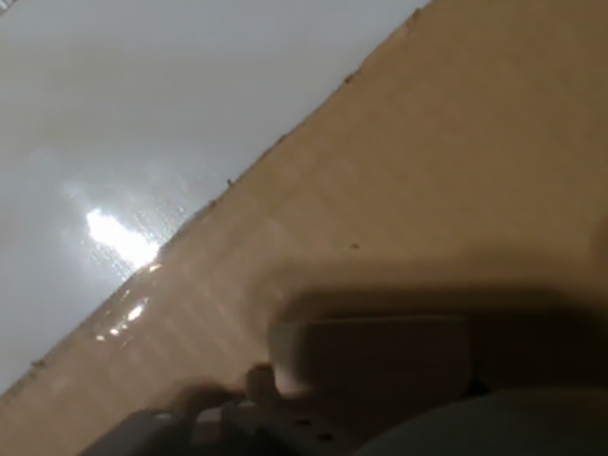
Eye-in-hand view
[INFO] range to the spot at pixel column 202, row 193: 0.25 m.
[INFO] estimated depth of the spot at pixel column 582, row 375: 0.25 m.
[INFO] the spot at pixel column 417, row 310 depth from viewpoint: 0.25 m.
